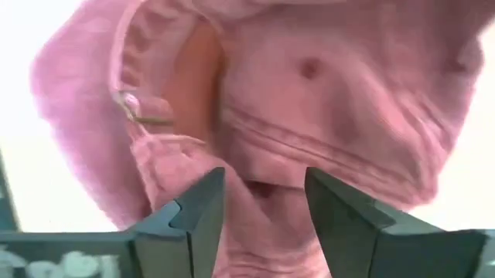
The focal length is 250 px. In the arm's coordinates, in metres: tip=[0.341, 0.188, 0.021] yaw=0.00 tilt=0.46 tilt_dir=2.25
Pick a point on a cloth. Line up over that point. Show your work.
Cloth: pixel (368, 62)
Going straight down, the gripper lands at: (276, 177)
Error right in the picture: about 0.043 m
Error up in the picture: about 0.056 m
Picture right, in the arm's axes = (cos(yaw), sin(yaw)) = (cos(0.00), sin(0.00)) = (1.000, 0.000)
Picture up, in the arm's axes = (-sin(yaw), cos(yaw)) = (0.000, 1.000)
Move = error right * picture right + error up * picture up = 0.043 * (1.000, 0.000) + 0.056 * (0.000, 1.000) = (0.043, 0.056) m
New position = tip + move = (0.341, 0.188) + (0.043, 0.056) = (0.384, 0.244) m
Length of the move = sqrt(0.043^2 + 0.056^2) = 0.071 m
Lined up before moving (within 0.02 m)? 0.071 >= 0.02, so no
